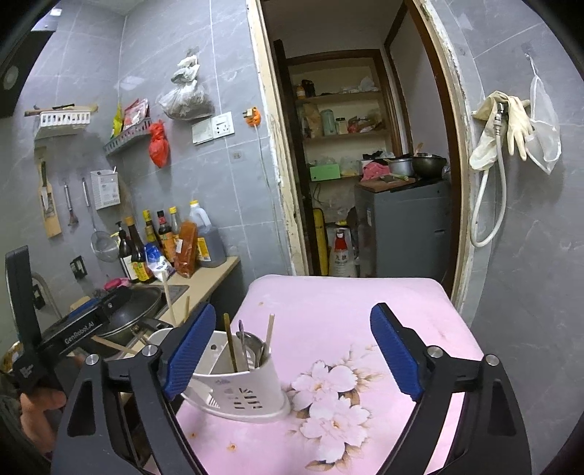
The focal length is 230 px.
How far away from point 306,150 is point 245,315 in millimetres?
1797

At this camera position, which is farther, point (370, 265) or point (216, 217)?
point (370, 265)

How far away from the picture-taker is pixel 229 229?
33.38 inches

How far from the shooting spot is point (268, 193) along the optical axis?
0.779 m

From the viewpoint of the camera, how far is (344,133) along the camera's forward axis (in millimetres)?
1761

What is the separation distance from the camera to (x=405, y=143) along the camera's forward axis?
1593mm

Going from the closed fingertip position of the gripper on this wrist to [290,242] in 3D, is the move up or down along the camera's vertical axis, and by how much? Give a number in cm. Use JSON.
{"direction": "up", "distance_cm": 4.3}

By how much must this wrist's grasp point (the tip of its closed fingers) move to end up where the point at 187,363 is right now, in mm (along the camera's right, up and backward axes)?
(-43, -12, 54)

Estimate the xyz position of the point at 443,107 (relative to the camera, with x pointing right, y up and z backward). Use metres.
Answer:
(0.633, 0.560, -0.628)

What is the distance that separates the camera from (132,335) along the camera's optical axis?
1.460ft

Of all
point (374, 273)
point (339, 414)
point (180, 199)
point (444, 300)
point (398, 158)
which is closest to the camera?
point (339, 414)

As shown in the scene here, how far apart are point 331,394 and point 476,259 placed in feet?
2.801

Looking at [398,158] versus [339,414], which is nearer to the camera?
[339,414]

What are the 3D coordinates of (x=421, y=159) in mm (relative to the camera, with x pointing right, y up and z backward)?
(734, 468, -1035)

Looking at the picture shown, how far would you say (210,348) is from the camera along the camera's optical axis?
0.289 m

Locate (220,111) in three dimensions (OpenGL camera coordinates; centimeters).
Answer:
(-25.1, 47.9, -68.9)

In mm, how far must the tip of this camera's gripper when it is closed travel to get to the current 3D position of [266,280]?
488

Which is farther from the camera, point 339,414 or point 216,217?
point 216,217

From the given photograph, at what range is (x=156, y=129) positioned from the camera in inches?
27.18

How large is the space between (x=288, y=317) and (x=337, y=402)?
0.222m

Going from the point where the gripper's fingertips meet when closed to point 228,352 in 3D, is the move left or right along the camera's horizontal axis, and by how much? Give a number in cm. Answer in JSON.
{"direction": "left", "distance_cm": 7.8}

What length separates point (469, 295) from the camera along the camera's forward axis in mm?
754

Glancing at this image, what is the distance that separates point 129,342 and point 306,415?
46.8 cm

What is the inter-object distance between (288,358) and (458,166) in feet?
2.914

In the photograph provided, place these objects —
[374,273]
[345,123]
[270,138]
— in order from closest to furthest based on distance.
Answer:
1. [270,138]
2. [374,273]
3. [345,123]

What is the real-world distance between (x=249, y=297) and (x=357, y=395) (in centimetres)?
36.1

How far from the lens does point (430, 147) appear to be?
1.150 metres
